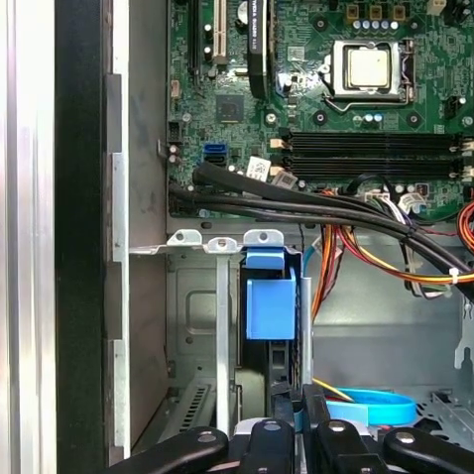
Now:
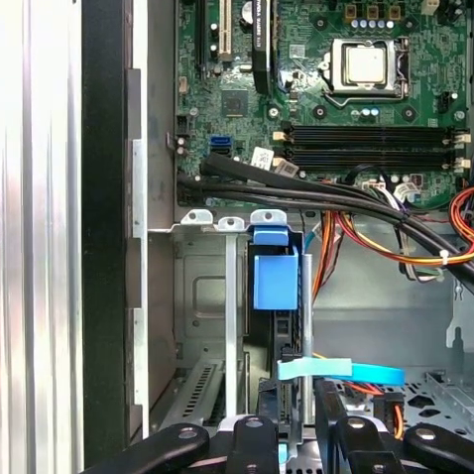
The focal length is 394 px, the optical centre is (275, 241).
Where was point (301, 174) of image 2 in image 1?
[301, 183]
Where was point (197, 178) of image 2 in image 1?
[190, 188]
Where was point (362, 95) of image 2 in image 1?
[365, 100]
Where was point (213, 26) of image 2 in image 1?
[207, 27]
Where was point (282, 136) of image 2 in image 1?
[280, 143]
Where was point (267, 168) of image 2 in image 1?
[263, 178]
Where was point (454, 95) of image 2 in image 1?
[462, 100]
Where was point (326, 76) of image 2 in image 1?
[327, 80]
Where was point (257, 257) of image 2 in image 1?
[250, 281]
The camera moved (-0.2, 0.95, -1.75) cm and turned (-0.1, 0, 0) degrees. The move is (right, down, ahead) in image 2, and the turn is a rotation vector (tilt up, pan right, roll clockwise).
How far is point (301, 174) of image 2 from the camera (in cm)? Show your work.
In image 1: (301, 183)
Lens distortion: small
Without the rotation = (301, 183) rotated by (0.1, 0, 0) degrees = (301, 182)
Disparity in y = 182 - 174 = 8 px, too small to triangulate
Estimated depth ≈ 31.9 cm
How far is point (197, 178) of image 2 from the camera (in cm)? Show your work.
In image 1: (190, 188)
Lens distortion: small
Without the rotation = (190, 188) rotated by (0.1, 0, 0) degrees = (190, 187)
Disparity in y = 187 - 178 = 9 px, too small to triangulate
Estimated depth ≈ 31.8 cm
